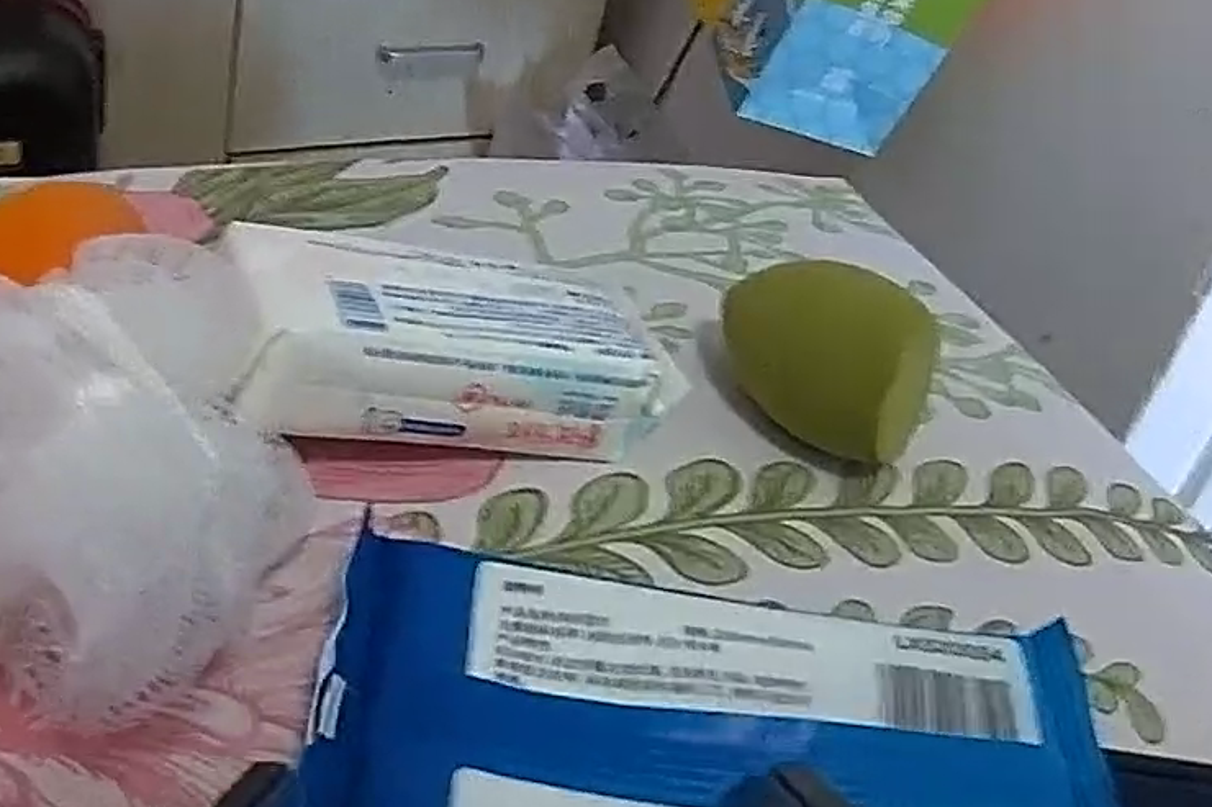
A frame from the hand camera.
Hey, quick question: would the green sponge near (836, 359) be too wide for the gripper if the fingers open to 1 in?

Yep

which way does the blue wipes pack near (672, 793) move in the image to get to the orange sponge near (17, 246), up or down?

Up

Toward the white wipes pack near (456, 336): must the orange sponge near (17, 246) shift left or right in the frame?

Right

